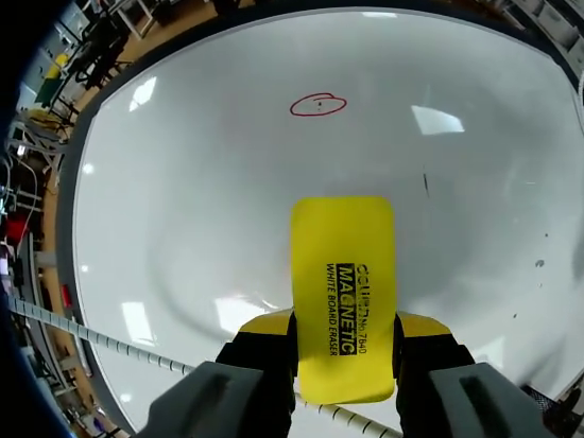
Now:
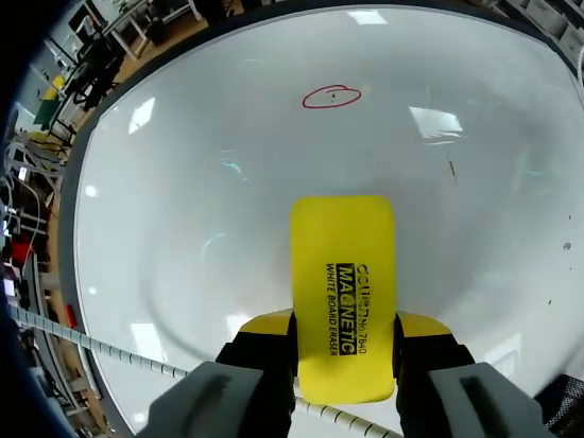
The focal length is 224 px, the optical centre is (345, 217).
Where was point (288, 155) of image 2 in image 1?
[287, 153]
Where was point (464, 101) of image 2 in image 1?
[462, 108]
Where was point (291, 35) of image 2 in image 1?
[297, 31]
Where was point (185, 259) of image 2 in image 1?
[185, 247]
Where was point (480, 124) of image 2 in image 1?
[475, 132]
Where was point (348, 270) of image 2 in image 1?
moved
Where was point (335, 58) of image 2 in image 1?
[338, 58]
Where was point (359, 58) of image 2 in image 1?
[362, 60]
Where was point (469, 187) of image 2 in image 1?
[459, 193]
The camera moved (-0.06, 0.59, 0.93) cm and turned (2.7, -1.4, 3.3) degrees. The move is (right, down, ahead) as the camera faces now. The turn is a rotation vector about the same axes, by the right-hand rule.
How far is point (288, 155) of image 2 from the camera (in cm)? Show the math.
Same point in image 1: (287, 153)
Lens distortion: small
Without the rotation = (287, 153) rotated by (-2.7, 1.4, -3.3) degrees = (290, 168)
Parallax in y = 168 - 155 = 13 px
Pixels from centre = 168 - 217 = -49 px
Depth = (focal length × move down - pixels from centre × move ahead) / parallax = (224 × 0.59 - (-49) × 0.93) / 13 = (132.16 - (-45.57)) / 13 = 177.73 / 13 = 13.7 cm
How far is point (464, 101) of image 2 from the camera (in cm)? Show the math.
Same point in image 1: (462, 108)
Lens distortion: too large to triangulate
Depth by eye ≈ 15.2 cm
